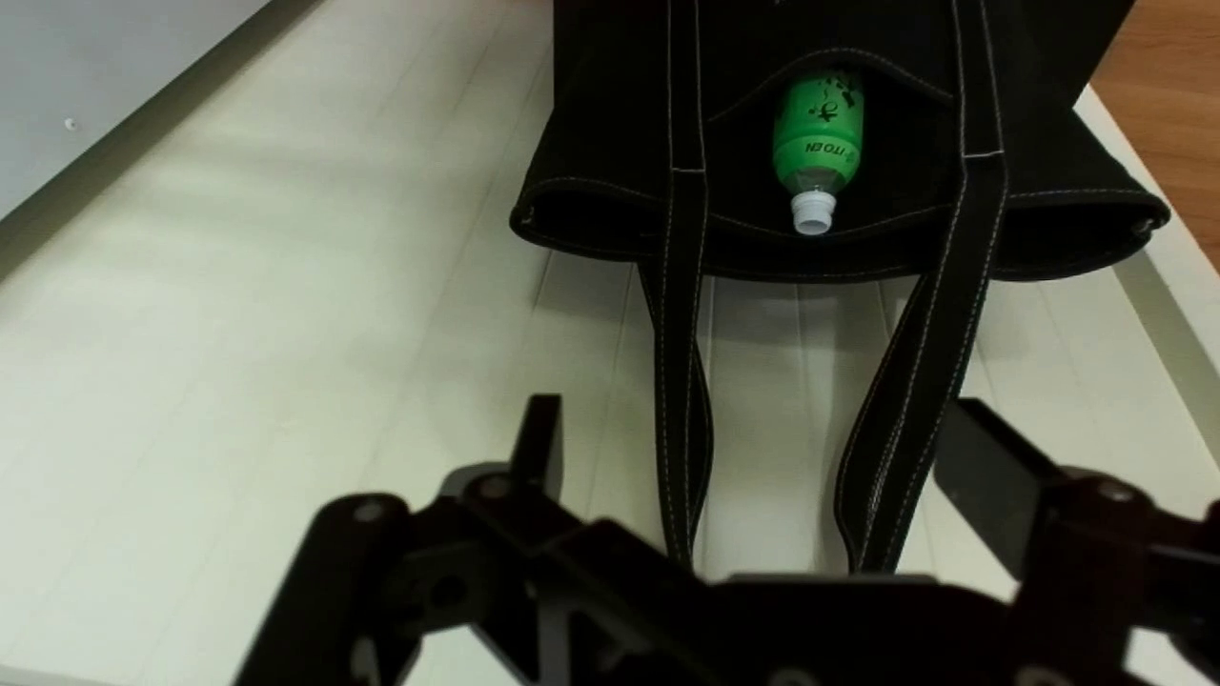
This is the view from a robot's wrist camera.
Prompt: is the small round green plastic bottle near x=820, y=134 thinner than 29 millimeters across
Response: No.

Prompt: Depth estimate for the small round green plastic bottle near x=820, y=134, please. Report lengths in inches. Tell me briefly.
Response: Measured from the camera, the small round green plastic bottle near x=820, y=134 is 19.7 inches away.

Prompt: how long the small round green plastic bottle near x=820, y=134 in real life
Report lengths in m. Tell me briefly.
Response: The longest visible dimension of the small round green plastic bottle near x=820, y=134 is 0.120 meters.

